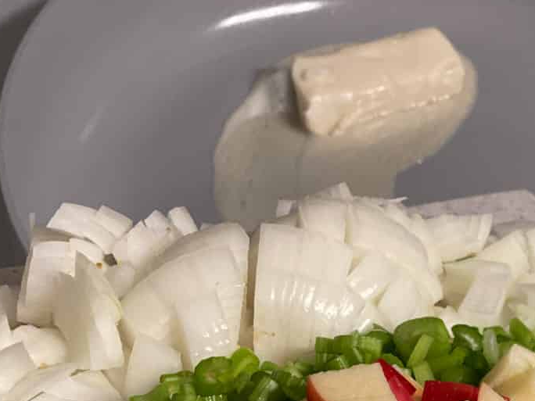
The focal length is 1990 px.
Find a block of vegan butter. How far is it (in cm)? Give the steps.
Position in the image: (375, 79)
Edges: (296, 98), (461, 58)
Size in pixels = √((461 - 296)² + (98 - 58)²) = 170 px
Physical size ≈ 6.2 cm
Distance = focal length · physical size / size in pixels = 1990 · 6.2 / 170 = 72.6 cm
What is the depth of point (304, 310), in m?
0.546
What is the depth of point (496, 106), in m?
0.759
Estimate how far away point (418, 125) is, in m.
0.741
